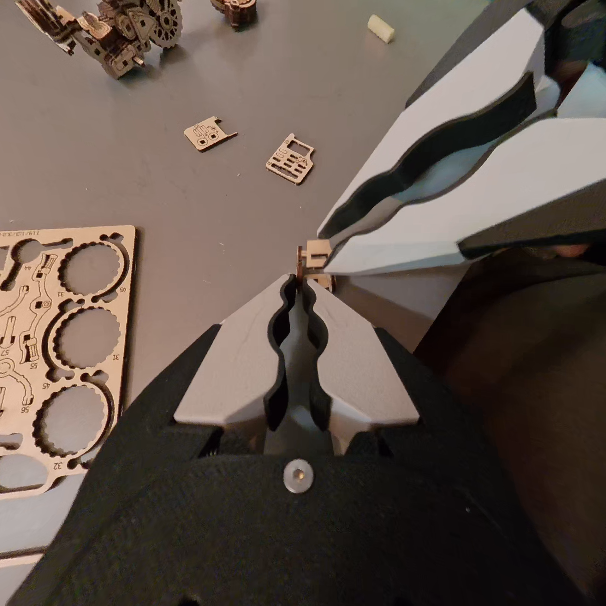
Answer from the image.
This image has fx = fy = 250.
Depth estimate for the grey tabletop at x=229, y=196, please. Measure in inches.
6.9
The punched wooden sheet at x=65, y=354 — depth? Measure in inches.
5.4
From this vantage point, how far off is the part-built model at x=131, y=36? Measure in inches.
7.2
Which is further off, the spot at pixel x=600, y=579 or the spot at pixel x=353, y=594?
spot at pixel x=600, y=579
